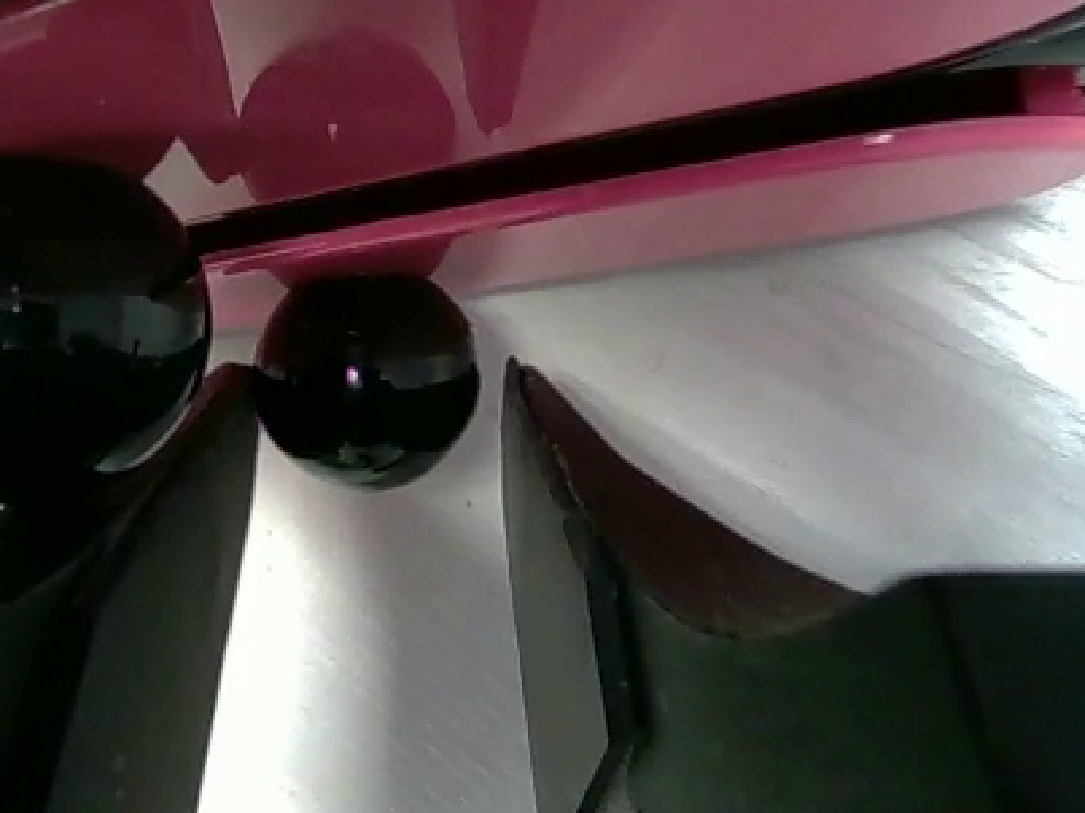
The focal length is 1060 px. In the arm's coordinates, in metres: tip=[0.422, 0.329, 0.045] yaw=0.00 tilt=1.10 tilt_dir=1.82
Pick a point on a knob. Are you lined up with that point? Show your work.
Knob: at (20, 300)
Where the gripper would land, going straight down: (378, 391)
Gap right in the image ≈ 0.011 m, after correcting for the viewing angle (in raw pixels, the point is left of the landing spot)
Gap up in the image ≈ 0.003 m
Image right, in the arm's axes = (cos(yaw), sin(yaw)) = (cos(0.00), sin(0.00)) = (1.000, 0.000)
Image up, in the arm's axes = (-sin(yaw), cos(yaw)) = (0.000, 1.000)
Move = gap right · image right + gap up · image up = 0.011 · (1.000, 0.000) + 0.003 · (0.000, 1.000) = (0.011, 0.003) m
New position = tip + move = (0.422, 0.329) + (0.011, 0.003) = (0.433, 0.332) m
Length of the move = √(0.011² + 0.003²) = 0.011 m
Lined up (within 0.02 m)? 0.011 < 0.02, so yes
